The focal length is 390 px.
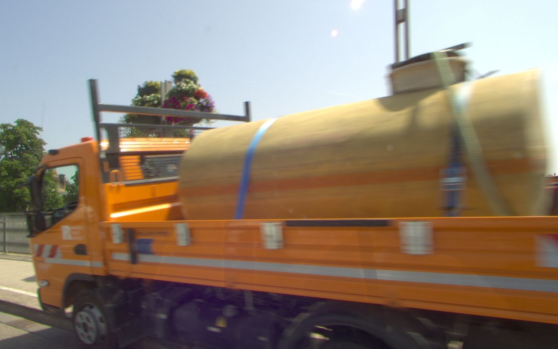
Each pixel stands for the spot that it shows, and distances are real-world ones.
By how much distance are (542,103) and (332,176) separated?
3.88 feet

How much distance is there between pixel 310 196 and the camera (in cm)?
270

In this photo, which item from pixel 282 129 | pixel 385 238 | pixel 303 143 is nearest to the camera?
pixel 385 238

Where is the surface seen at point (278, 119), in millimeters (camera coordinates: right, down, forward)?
(-11, -434, 3300)

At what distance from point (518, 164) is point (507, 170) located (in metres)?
0.05

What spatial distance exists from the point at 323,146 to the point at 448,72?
2.78 ft

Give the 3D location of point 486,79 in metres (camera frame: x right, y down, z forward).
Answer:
(1.37, -0.60, 2.81)

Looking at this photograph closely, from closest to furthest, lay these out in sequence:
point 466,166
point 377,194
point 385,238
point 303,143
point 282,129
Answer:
point 385,238, point 466,166, point 377,194, point 303,143, point 282,129

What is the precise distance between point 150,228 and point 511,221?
9.20 ft

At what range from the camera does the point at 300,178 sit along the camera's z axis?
273cm

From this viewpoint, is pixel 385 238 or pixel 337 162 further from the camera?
pixel 337 162

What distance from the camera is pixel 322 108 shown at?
3.17 m

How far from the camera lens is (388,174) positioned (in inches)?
96.4

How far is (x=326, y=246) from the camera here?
2193 mm

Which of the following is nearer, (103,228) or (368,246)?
(368,246)

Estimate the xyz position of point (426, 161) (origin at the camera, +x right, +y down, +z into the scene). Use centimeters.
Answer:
(84, -7, 237)

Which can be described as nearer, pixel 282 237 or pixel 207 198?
pixel 282 237

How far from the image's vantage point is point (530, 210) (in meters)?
2.19

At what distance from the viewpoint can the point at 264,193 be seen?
2.86 meters

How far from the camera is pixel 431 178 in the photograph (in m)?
2.34

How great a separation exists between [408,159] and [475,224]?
0.60 metres

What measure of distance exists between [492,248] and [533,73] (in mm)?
1231

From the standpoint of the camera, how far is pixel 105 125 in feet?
10.5
